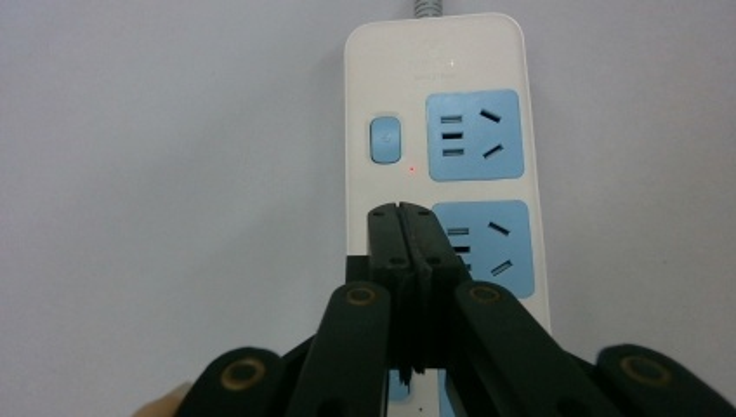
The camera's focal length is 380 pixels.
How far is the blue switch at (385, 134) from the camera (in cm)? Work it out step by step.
Real size: about 1.8 cm
Edges: (385, 117), (385, 162)
Size in pixels = 162 - 117 = 45 px
Distance from the camera = focal length * real size / size in pixels = 380 * 1.8 / 45 = 15.2 cm
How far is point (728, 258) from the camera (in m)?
0.153
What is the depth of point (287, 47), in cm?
18.7
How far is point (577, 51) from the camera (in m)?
0.173
